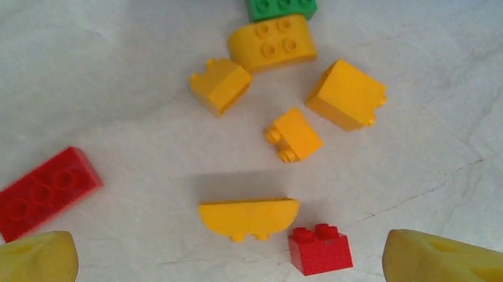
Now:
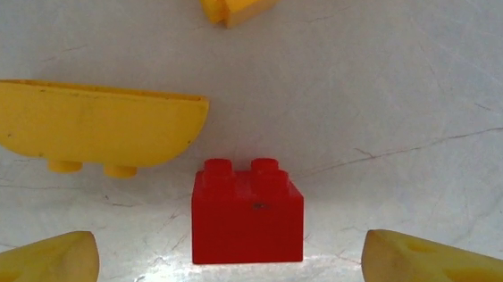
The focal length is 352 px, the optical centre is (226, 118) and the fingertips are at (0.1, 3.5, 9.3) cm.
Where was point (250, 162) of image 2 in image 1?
[314, 226]
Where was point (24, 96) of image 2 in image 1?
[222, 208]
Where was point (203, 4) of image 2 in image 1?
[282, 156]
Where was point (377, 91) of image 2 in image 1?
[367, 181]
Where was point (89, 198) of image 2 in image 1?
[235, 260]
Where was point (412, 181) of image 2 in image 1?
[396, 224]
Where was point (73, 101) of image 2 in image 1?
[243, 207]
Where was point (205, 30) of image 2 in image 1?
[281, 166]
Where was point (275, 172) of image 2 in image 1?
[330, 227]
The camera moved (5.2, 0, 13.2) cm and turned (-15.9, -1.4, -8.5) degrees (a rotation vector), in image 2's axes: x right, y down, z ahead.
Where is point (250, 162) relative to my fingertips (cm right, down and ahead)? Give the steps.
Match in image 1: (314, 226)
Lens distortion: small
Corrected for the turn = (314, 226) rotated by (15.9, 1.4, 8.5) degrees = (310, 138)
Shift in x = 310 - 250 = 60 px
Pixels from centre = 310 - 226 = 84 px
Depth = (focal length * move right - pixels from centre * move ahead) / shift = (352 * 5.2 - 84 * 13.2) / 60 = (1830.4 - 1108.8) / 60 = 721.6 / 60 = 12.0 cm
Right of the camera = (x - centre x) * depth / focal length = (250 - 226) * 12.0 / 352 = 0.8 cm
Down from the camera = (y - centre y) * depth / focal length = (162 - 118) * 12.0 / 352 = 1.5 cm
Offset = (right, down, depth) - fingertips = (0.8, 1.5, 12.0) - (0.1, 3.5, 9.3) = (0.7, -2.0, 2.7) cm
Would the fingertips close on that exact spot? no
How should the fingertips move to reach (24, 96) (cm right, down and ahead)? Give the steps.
Match in image 1: (222, 208)
Lens distortion: small
Corrected for the turn = (222, 208) rotated by (15.9, 1.4, 8.5) degrees = (225, 108)
Shift in x = 225 - 24 = 201 px
Pixels from centre = 225 - 226 = -1 px
Depth = (focal length * move right - pixels from centre * move ahead) / shift = (352 * 5.2 - (-1) * 13.2) / 201 = (1830.4 - (-13.2)) / 201 = 1843.6 / 201 = 9.2 cm
Right of the camera = (x - centre x) * depth / focal length = (24 - 226) * 9.2 / 352 = -5.3 cm
Down from the camera = (y - centre y) * depth / focal length = (96 - 118) * 9.2 / 352 = -0.6 cm
Offset = (right, down, depth) - fingertips = (-5.3, -0.6, 9.2) - (0.1, 3.5, 9.3) = (-5.4, -4.1, -0.1) cm
Would the fingertips close on that exact spot? no
